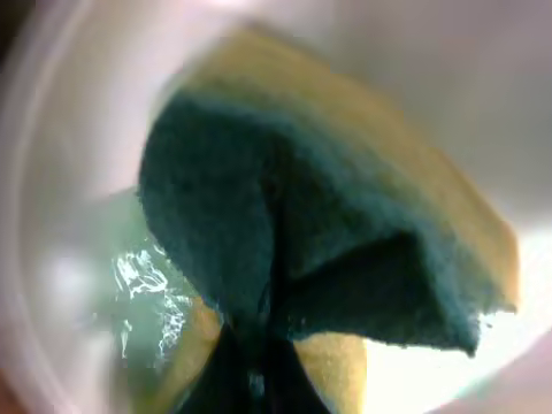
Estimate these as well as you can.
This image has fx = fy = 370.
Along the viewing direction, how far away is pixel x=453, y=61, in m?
0.100 meters
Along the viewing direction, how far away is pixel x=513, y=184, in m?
0.118 meters
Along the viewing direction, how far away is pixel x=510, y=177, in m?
0.117 meters
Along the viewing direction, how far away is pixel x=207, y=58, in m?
0.088 meters
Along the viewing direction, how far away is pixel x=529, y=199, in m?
0.121 meters
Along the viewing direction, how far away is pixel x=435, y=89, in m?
0.102 meters
